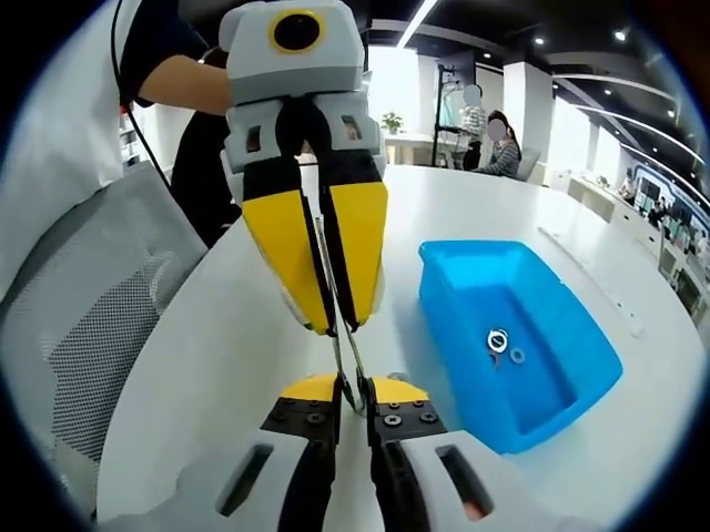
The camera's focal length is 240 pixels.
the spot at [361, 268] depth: 70 millimetres
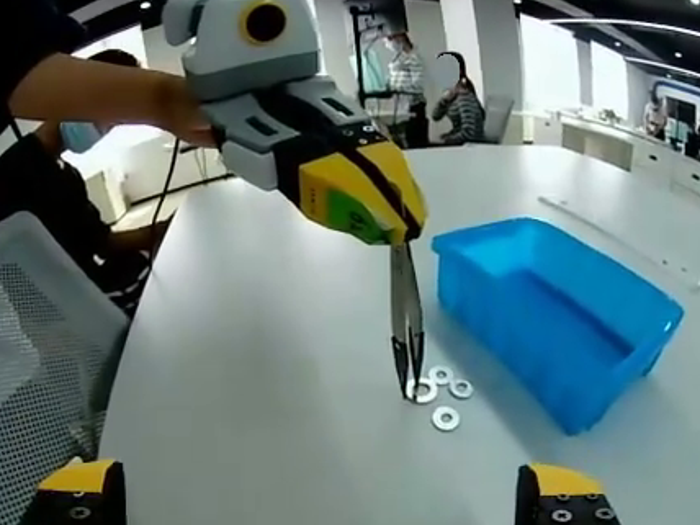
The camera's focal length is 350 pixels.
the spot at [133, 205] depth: 3897 millimetres
